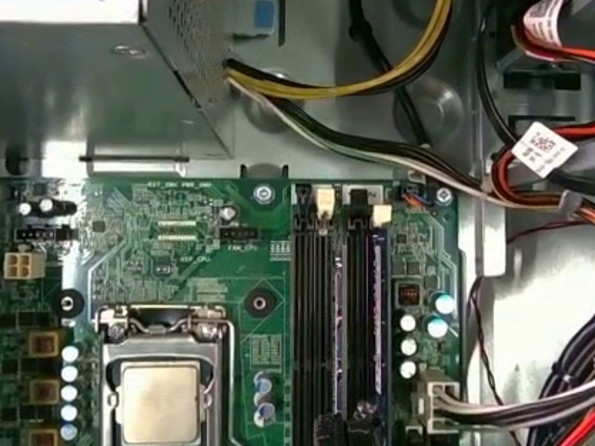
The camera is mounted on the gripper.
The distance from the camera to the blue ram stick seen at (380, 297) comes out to 21 centimeters.
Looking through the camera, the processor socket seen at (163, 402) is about 22 centimeters away.
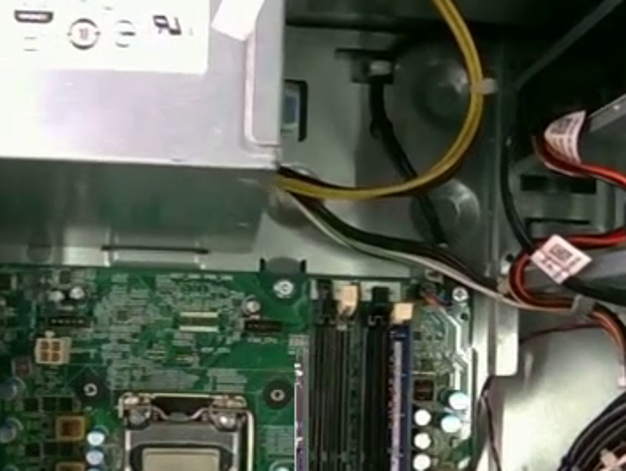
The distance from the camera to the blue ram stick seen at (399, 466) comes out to 26 centimeters.
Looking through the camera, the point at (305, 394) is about 28 centimeters away.
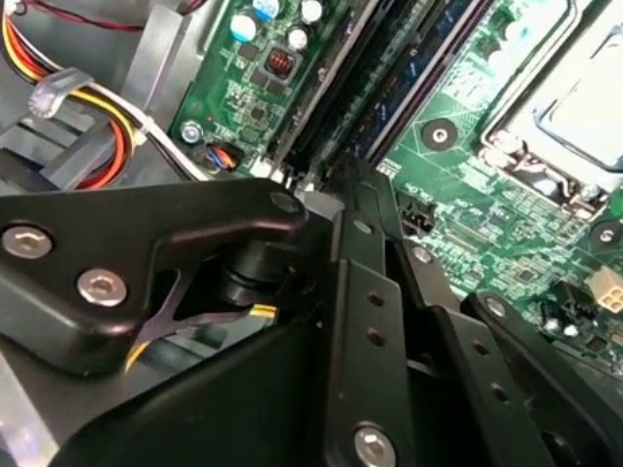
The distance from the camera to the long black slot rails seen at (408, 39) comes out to 16 centimeters.
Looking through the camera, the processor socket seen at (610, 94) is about 16 centimeters away.
